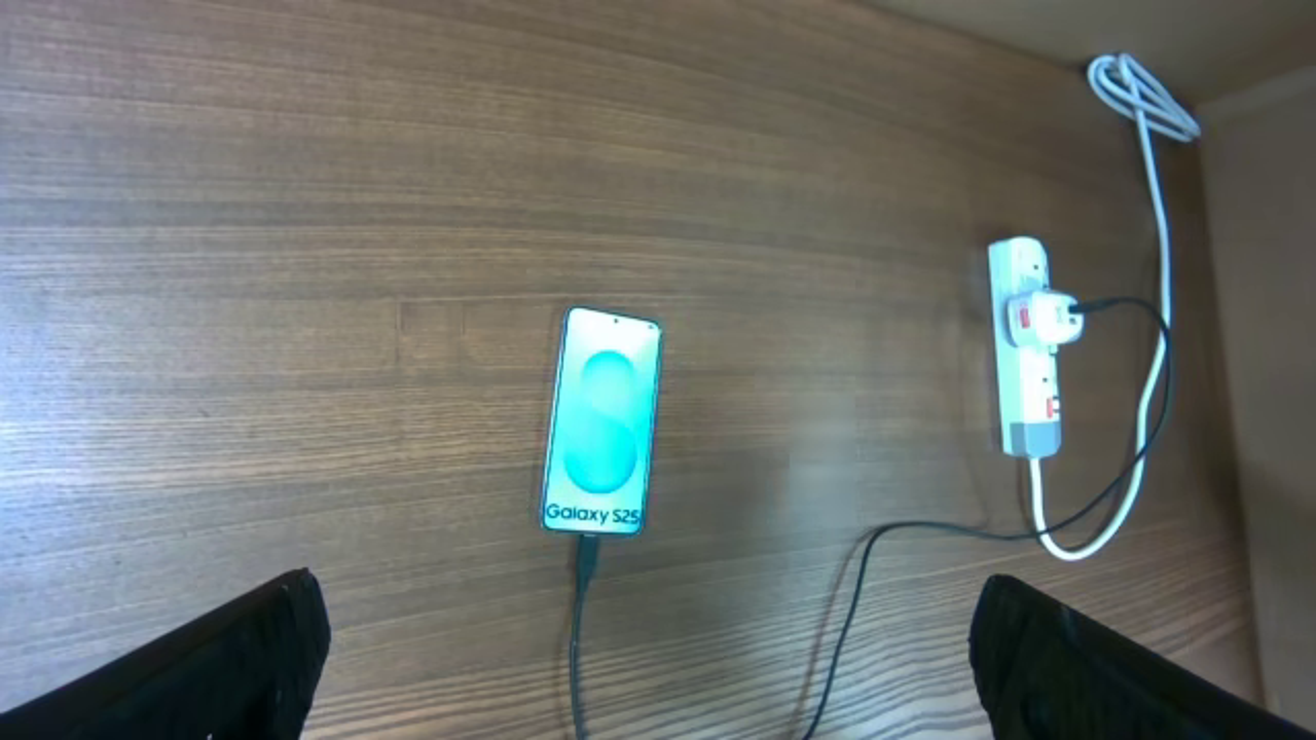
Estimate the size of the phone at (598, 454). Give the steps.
True size ~ 14.4 cm
Edge pixels: (590, 532), (613, 313)
Size in the image = sqrt((613 - 590)**2 + (532 - 313)**2) = 220 px
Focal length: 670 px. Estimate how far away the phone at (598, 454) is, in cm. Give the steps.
Depth = focal length * true size / size in the image = 670 * 14.4 / 220 = 43.9 cm
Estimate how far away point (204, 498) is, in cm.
34.4
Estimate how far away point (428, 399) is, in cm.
39.8
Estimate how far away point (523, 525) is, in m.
0.42
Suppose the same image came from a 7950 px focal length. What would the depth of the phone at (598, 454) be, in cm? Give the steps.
Depth = focal length * true size / size in the image = 7950 * 14.4 / 220 = 520.4 cm
